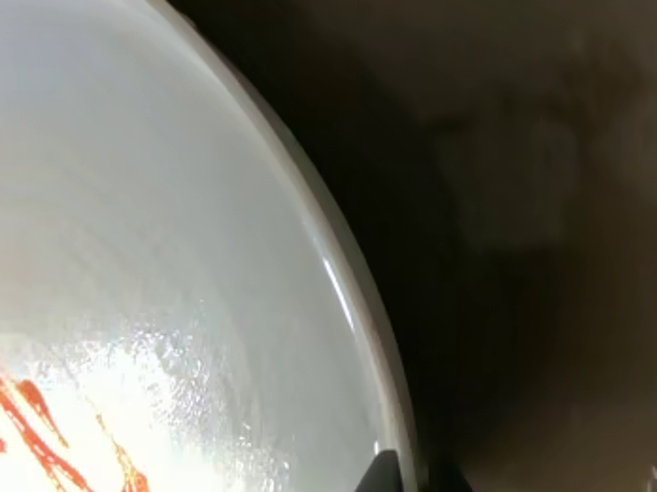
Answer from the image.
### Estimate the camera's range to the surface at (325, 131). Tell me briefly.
It's 0.10 m away.

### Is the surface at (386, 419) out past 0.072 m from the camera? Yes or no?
yes

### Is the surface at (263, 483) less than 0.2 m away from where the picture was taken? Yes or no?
yes

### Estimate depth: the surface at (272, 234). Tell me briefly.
The depth is 0.10 m.

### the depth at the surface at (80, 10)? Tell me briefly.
The surface at (80, 10) sits about 0.11 m away.

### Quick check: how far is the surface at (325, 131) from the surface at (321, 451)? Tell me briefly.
0.05 m or so.

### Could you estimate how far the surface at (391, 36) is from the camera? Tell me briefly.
The depth is 0.09 m.

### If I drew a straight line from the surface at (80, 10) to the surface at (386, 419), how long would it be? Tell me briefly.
It comes to 0.09 m.

